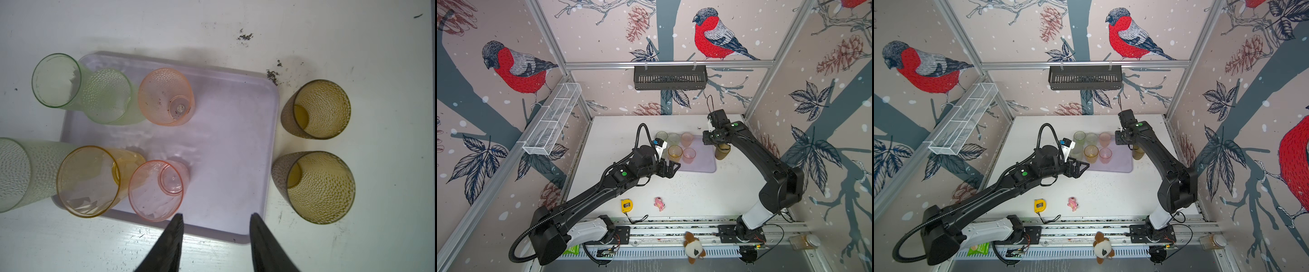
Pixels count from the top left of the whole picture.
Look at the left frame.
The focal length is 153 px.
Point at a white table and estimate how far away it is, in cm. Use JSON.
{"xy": [389, 70], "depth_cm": 27.2}
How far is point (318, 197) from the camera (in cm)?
21.4
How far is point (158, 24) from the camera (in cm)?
29.8
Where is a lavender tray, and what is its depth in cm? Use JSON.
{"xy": [224, 141], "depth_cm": 27.5}
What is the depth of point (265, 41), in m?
0.286
